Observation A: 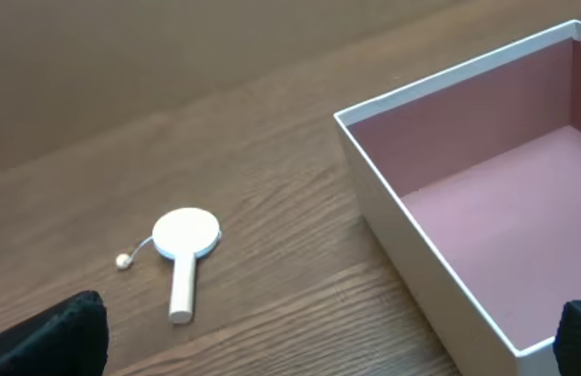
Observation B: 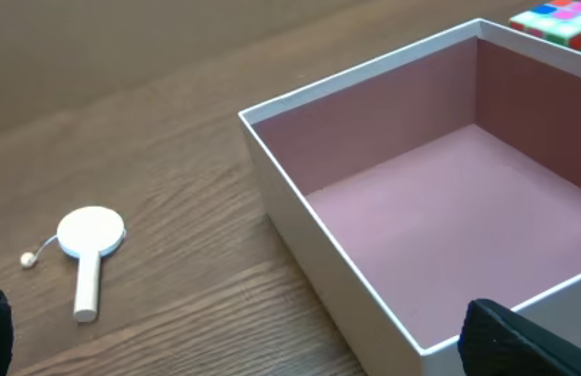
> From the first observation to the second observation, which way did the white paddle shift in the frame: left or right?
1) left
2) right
1
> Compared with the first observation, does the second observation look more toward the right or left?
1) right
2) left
1
